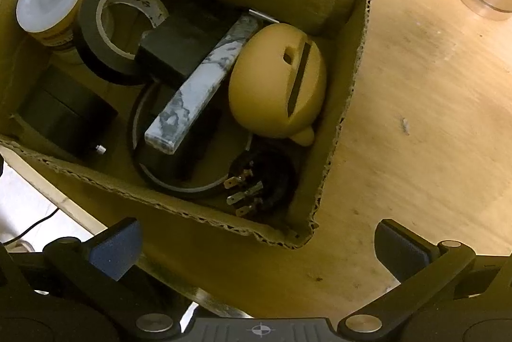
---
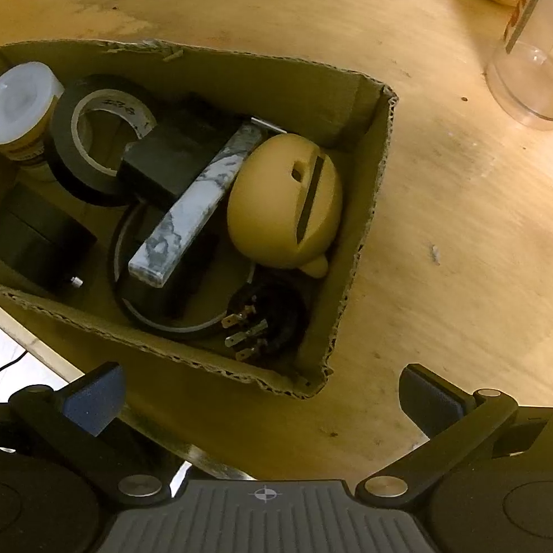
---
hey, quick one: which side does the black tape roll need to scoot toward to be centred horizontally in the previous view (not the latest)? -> right
